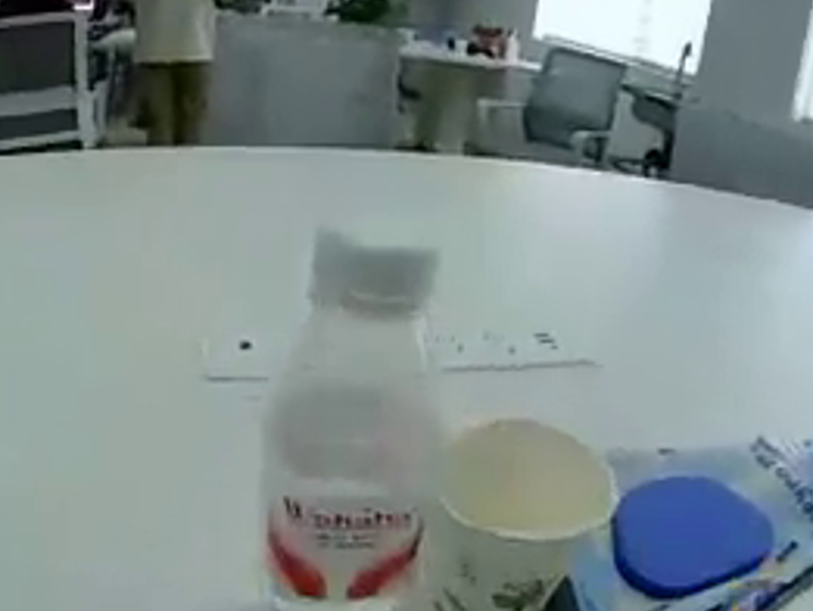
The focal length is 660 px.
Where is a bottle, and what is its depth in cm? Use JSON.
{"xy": [350, 428], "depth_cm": 17.2}
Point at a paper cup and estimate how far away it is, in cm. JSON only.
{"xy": [527, 490], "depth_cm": 25.3}
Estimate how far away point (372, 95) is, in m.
1.50
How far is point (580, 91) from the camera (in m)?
2.79
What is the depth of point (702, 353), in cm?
52.3
